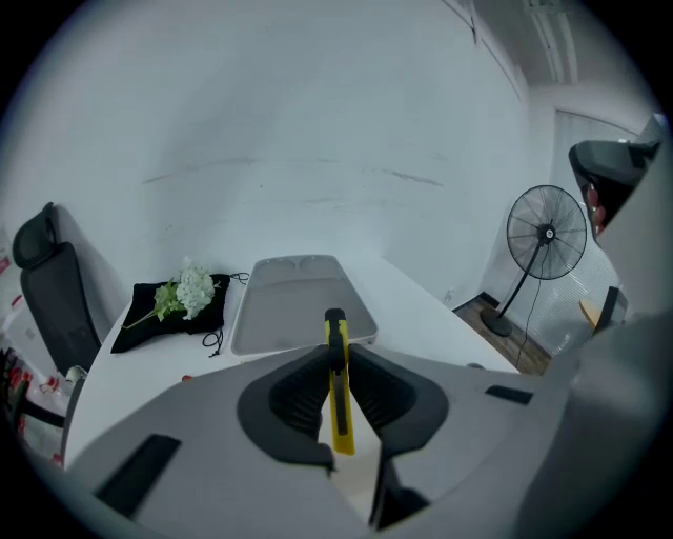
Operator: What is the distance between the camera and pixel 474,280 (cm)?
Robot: 115.0
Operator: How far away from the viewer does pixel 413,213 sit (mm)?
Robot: 564
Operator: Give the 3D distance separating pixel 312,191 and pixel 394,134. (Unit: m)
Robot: 0.312
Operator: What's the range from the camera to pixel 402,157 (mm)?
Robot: 430
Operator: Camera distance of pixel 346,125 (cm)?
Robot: 33.4
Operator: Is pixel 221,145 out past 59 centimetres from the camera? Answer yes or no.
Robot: no
